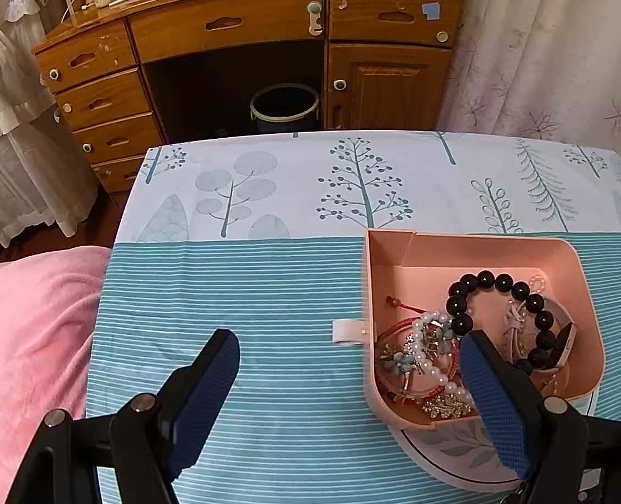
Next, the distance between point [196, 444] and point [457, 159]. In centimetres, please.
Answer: approx 34.6 centimetres
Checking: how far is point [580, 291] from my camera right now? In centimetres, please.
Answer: Looks like 20.0 centimetres.
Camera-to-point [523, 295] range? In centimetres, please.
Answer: 21.5 centimetres, roughly.
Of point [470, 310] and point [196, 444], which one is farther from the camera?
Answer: Point [470, 310], it's more distant.
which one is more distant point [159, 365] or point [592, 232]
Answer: The farther one is point [592, 232].
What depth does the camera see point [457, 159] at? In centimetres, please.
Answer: 32.7 centimetres, roughly.
